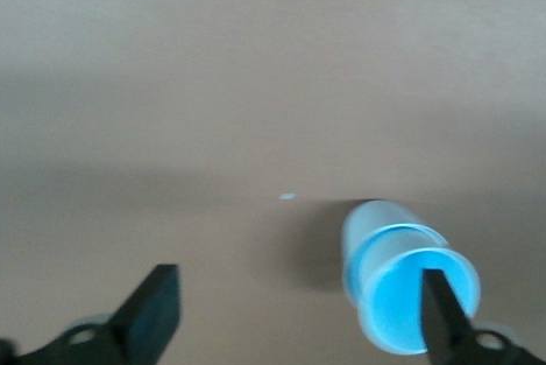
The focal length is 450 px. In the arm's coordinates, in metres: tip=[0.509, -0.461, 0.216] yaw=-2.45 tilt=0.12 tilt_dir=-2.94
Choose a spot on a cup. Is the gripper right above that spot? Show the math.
Cup: pixel (390, 245)
Spot straight below the gripper: (288, 161)
Gap right in the picture ≈ 0.064 m
Gap up in the picture ≈ -0.036 m
Picture right, in the arm's axes = (cos(yaw), sin(yaw)) = (cos(-2.45), sin(-2.45)) = (-0.770, -0.638)
Picture up, in the arm's axes = (-sin(yaw), cos(yaw)) = (0.638, -0.770)
Move = gap right · picture right + gap up · picture up = 0.064 · (-0.770, -0.638) + (-0.036) · (0.638, -0.770) = (-0.072, -0.013) m
Goal = tip + move = (0.509, -0.461) + (-0.072, -0.013) = (0.437, -0.474) m
Distance to move = √((-0.072)² + (-0.013)²) = 0.073 m
Lined up (within 0.02 m)? 0.073 ≥ 0.02, so no
